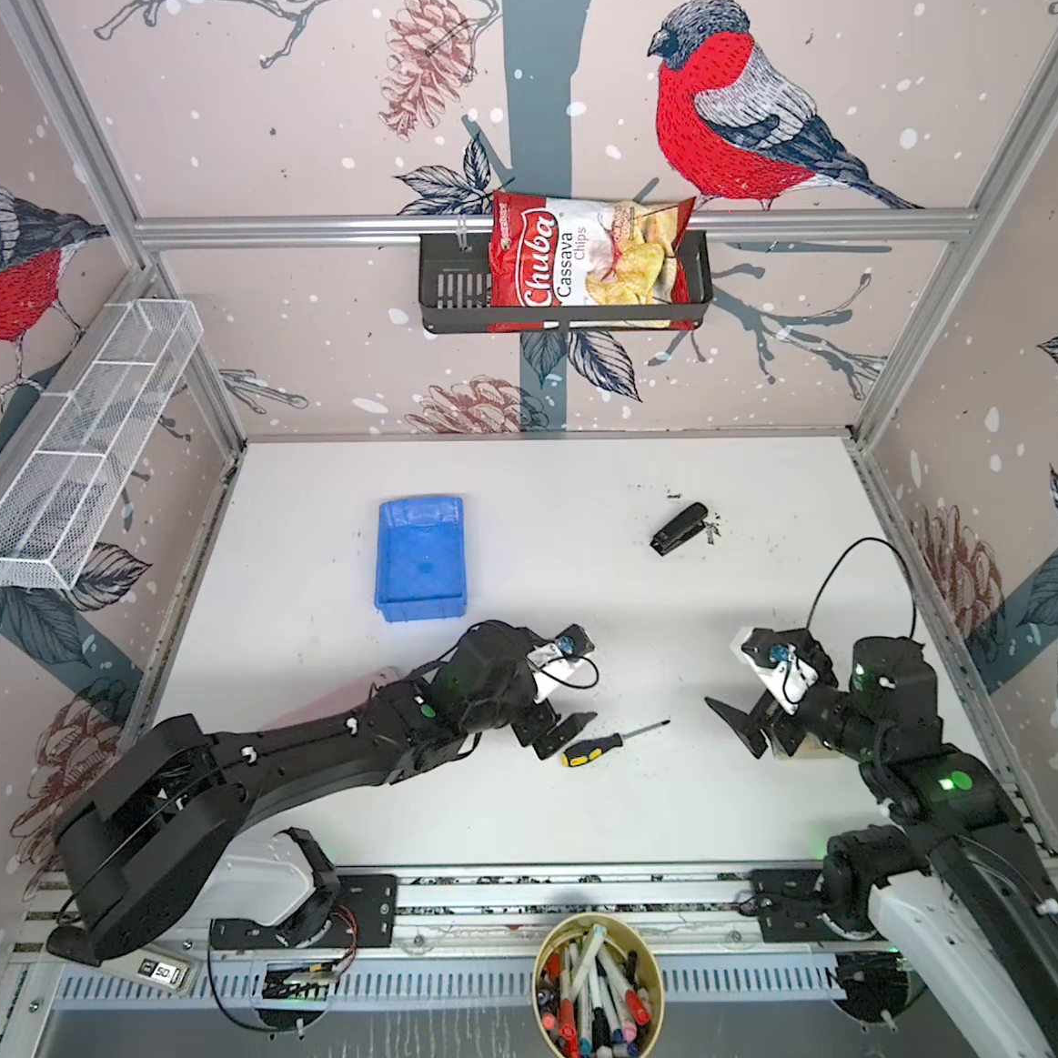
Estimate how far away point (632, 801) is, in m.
0.843
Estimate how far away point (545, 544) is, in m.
1.062
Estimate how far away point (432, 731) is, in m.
0.613
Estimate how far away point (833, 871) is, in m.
0.668
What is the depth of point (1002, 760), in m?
0.901
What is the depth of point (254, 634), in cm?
97.7
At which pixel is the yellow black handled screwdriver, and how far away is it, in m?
(589, 750), 0.844 m
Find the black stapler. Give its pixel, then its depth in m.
(689, 523), 1.060 m
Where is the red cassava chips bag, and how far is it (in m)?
(559, 262), 0.893 m
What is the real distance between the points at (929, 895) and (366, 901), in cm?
57.7
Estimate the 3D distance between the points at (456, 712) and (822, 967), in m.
0.497
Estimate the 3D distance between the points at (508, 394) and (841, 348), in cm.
58.5
